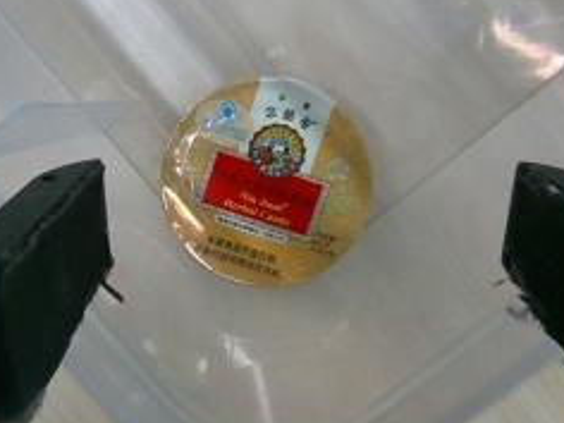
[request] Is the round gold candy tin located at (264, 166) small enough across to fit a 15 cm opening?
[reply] yes
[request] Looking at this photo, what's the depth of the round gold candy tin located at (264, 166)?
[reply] 16.8 cm
